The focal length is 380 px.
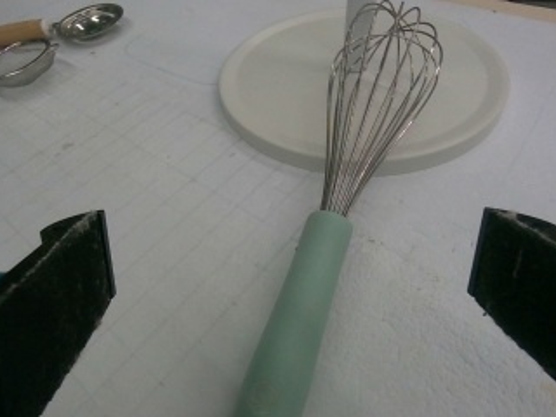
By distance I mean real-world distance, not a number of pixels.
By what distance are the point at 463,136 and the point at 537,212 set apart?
0.186ft

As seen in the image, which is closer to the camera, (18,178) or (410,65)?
(18,178)

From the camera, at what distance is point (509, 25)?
0.34 m

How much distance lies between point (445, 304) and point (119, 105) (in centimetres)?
27.2

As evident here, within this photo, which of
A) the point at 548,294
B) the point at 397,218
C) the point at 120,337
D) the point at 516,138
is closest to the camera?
the point at 548,294

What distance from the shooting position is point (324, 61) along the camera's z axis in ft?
0.97

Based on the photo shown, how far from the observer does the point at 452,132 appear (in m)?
0.23

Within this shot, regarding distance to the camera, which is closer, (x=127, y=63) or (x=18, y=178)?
(x=18, y=178)

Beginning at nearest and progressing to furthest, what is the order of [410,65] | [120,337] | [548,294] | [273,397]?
[548,294]
[273,397]
[120,337]
[410,65]

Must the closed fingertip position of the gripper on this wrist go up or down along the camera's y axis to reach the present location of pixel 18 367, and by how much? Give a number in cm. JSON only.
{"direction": "down", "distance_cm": 1.7}

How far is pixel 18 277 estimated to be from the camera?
5.9 cm

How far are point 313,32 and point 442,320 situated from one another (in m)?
0.26

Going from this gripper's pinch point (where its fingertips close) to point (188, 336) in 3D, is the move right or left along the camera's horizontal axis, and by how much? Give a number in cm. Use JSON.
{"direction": "left", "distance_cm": 4.2}

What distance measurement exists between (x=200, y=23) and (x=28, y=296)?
388mm

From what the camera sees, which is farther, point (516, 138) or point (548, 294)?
point (516, 138)

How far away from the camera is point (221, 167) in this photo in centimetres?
24.3

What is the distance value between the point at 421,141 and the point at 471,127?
33 millimetres

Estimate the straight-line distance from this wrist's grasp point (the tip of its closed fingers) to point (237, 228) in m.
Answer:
0.10

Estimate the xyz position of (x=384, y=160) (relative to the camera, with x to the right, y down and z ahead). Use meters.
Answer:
(0.061, -0.027, 0.222)

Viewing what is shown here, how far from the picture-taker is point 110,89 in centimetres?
31.6

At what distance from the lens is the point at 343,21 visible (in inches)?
13.13

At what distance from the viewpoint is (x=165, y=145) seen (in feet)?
0.86

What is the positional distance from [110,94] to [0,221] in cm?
13.9

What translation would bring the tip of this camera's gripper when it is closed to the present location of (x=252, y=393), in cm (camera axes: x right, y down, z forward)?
(-1.0, 5.9, 2.3)

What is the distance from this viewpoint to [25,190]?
24.1 centimetres

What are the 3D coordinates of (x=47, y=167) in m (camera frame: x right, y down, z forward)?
(-0.163, -0.029, 0.254)

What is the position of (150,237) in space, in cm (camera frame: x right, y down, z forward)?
(-7.3, 1.6, 21.0)
